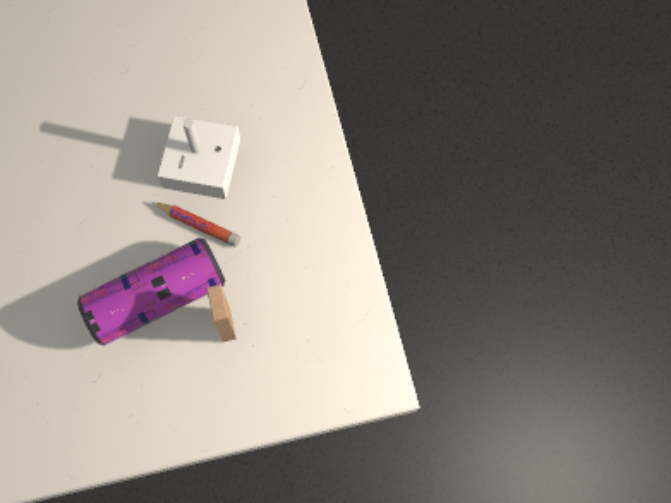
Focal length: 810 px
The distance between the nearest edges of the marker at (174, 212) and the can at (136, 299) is 1.6cm.
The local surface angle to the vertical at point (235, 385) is 90°.
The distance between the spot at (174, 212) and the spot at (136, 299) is 11.1cm.
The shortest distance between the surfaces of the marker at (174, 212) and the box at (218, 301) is 6.3cm.
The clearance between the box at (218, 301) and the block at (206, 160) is 11.7cm.
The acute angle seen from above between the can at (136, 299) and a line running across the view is 28°.
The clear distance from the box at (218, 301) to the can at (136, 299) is 1.4cm.
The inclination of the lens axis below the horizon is 72°.
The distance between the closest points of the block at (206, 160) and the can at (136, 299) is 5.5cm.
